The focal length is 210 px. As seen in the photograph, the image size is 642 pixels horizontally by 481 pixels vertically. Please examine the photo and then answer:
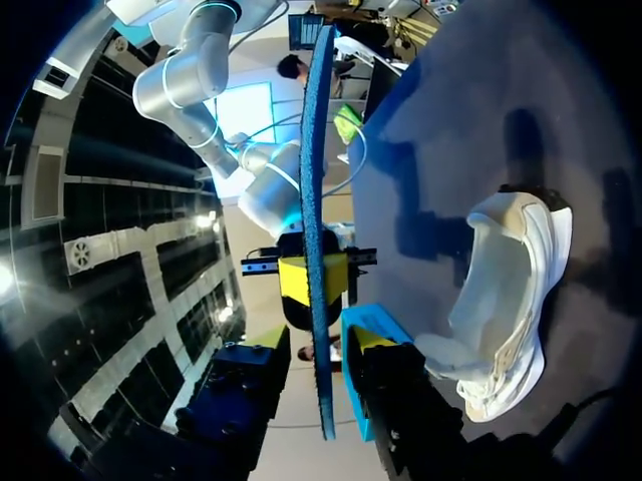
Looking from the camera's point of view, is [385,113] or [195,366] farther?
[195,366]

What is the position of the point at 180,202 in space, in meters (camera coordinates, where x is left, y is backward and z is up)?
(3.529, -4.475, 1.084)

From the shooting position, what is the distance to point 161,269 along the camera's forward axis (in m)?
3.72

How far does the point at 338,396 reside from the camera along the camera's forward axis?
179.3 centimetres

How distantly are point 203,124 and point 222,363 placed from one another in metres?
0.50

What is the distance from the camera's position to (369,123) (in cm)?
61.4

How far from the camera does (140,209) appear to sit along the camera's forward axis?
10.270 feet

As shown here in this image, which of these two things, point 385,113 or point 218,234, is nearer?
point 385,113

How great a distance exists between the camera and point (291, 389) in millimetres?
1913

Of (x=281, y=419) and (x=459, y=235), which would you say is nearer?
(x=459, y=235)

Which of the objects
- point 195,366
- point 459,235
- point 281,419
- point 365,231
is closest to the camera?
point 459,235

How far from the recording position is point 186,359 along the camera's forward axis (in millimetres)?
3919

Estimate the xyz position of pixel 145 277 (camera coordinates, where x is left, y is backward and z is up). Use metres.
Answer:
(3.510, -3.208, -0.638)

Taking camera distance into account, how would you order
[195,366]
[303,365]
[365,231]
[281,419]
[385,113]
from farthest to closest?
1. [195,366]
2. [303,365]
3. [281,419]
4. [365,231]
5. [385,113]

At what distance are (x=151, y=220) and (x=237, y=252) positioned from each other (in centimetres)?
291.2

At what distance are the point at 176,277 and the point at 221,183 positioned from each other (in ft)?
12.21

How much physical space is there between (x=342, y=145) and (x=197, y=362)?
585.6 cm

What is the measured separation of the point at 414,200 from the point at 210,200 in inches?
259.81

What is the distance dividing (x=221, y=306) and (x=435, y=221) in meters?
7.07

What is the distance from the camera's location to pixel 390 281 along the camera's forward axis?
1.974 feet

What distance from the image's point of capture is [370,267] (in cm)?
79.2

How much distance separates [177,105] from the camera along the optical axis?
259 mm

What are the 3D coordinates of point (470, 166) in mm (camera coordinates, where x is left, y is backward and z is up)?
(-223, -237, 116)
